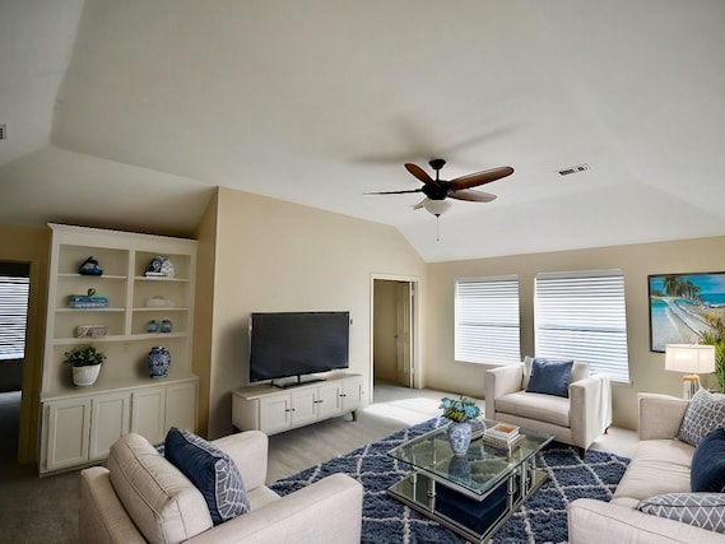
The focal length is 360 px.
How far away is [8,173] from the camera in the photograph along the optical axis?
3.23m

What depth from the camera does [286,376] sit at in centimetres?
419

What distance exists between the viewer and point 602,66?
175 centimetres

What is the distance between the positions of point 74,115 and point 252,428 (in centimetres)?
304

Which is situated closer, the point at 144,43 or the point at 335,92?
the point at 144,43

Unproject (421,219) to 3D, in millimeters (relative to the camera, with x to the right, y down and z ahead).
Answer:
(883, -778, 5401)

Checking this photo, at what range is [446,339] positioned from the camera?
6.27 metres

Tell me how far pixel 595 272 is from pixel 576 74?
11.8 feet

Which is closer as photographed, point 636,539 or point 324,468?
point 636,539

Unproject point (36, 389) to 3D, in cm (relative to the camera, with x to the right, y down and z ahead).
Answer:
(-323, 116, 371)

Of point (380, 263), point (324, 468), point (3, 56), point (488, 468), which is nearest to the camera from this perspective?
point (3, 56)

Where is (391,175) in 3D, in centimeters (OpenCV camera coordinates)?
(29, -95, 358)

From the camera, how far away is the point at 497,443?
9.80ft

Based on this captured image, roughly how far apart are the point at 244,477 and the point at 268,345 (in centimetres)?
202

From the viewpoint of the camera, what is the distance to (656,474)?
7.27 ft

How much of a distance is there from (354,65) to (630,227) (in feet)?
12.8

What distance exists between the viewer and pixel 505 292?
18.5 ft

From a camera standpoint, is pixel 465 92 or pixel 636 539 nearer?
pixel 636 539

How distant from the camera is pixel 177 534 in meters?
1.35

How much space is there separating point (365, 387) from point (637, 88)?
4.64 metres

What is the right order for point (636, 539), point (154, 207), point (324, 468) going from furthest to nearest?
point (154, 207), point (324, 468), point (636, 539)

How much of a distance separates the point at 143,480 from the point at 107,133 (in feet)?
8.41

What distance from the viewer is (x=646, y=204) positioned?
3759 mm
